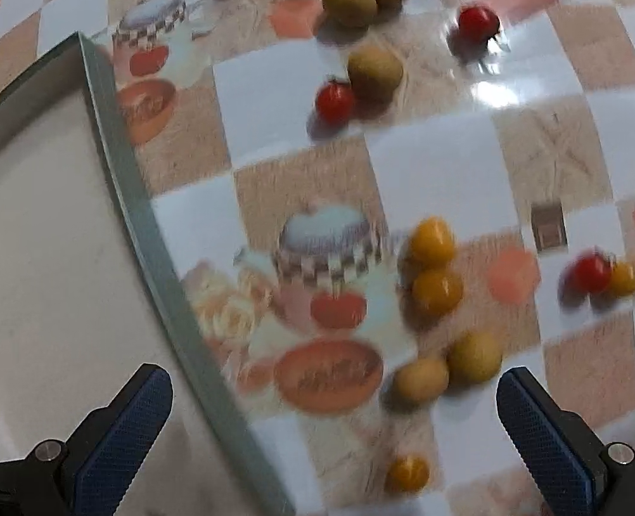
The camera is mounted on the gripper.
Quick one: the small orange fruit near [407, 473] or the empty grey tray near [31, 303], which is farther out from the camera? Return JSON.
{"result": "empty grey tray"}

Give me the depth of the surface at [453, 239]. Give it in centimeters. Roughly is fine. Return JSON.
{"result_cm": 17}

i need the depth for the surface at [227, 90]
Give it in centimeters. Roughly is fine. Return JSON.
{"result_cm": 19}

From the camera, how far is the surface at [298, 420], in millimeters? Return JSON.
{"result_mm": 188}

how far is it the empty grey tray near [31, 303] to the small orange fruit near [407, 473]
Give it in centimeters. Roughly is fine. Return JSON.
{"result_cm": 24}

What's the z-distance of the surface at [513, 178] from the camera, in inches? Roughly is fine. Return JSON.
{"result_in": 7}

